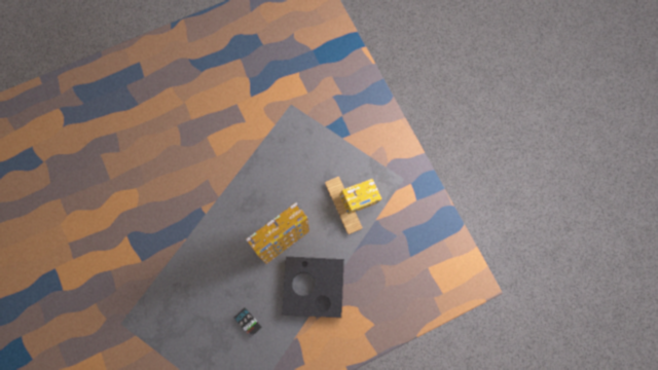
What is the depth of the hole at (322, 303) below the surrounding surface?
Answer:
around 12 mm
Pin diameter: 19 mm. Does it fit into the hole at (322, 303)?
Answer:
yes
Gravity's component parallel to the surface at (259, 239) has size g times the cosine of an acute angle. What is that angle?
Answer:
around 90°
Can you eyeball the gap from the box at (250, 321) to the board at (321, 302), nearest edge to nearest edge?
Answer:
around 48 mm
